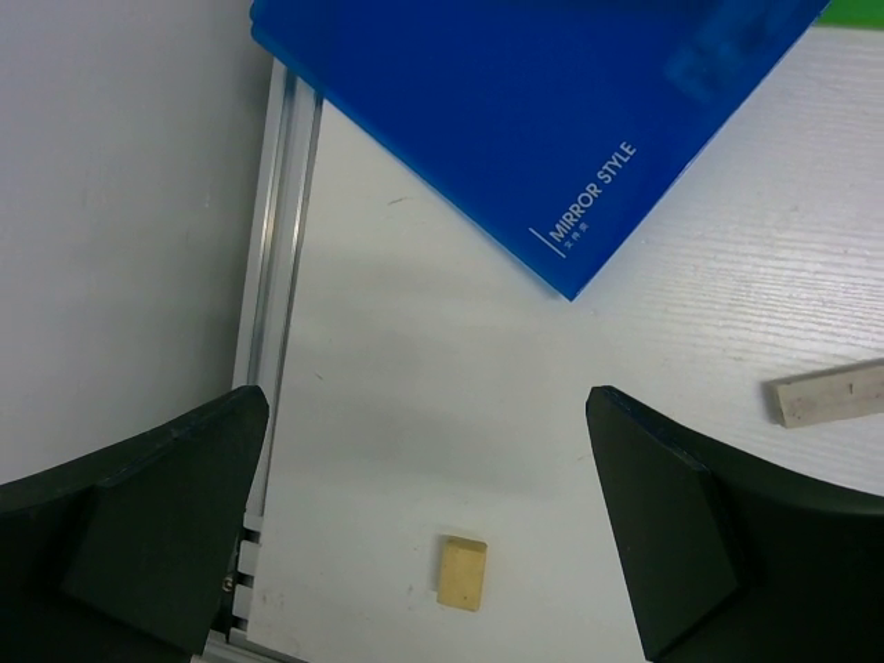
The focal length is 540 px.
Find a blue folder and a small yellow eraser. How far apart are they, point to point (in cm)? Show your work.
Blue folder: at (550, 116), depth ≈ 24.9 cm
Small yellow eraser: at (462, 572), depth ≈ 27.3 cm
Difference in the image plane ≈ 22.5 cm
Depth difference = 27.3 - 24.9 = 2.4 cm
Straight-line distance = sqrt(difference in the image plane^2 + depth difference^2) = sqrt(22.5^2 + 2.4^2) = 22.6 cm
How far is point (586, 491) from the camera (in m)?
0.27
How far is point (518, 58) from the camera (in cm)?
25.4
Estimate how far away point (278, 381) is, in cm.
31.2
